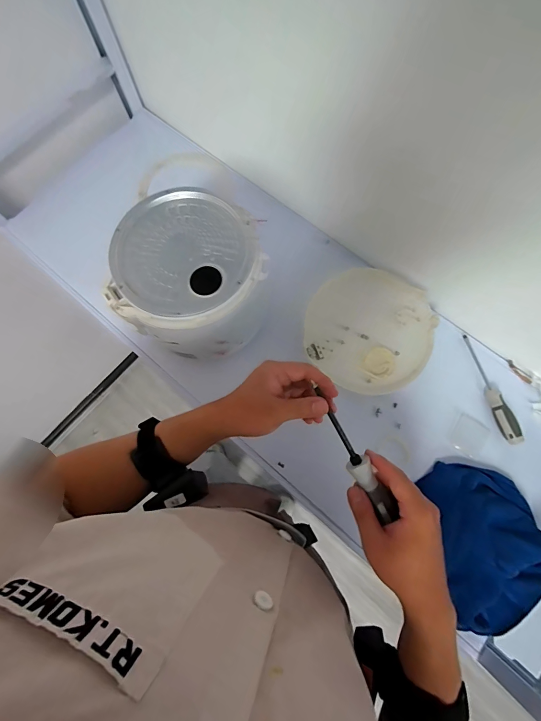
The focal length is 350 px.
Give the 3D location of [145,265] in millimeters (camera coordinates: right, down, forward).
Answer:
(-161, -123, 452)

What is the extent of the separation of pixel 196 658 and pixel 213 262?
39.4cm

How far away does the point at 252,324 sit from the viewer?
0.585 metres

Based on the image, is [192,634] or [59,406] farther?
[59,406]

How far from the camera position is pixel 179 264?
453mm

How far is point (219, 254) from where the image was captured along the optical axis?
45.6 cm

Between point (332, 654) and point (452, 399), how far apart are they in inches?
17.16

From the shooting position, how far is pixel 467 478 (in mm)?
530

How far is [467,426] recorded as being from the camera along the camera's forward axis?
0.576 metres

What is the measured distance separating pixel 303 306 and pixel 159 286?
10.23 inches

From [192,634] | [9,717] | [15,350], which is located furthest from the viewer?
[15,350]

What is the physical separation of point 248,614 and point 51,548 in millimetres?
143

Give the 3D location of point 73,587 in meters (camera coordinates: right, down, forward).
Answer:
(-0.120, 0.138, 0.212)

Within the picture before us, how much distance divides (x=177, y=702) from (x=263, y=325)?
1.559 feet

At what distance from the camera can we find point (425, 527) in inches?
13.16

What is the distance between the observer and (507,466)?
0.561 meters

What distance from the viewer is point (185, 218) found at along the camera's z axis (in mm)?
469

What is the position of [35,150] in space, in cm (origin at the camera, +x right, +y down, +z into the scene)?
(-46.9, -42.0, 69.8)

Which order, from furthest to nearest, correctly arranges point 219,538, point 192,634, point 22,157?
point 22,157
point 219,538
point 192,634

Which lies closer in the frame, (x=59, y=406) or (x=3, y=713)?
(x=3, y=713)

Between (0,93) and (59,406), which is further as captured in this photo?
(59,406)

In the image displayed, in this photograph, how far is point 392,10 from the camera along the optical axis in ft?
1.875

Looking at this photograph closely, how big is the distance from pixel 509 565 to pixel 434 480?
0.133m
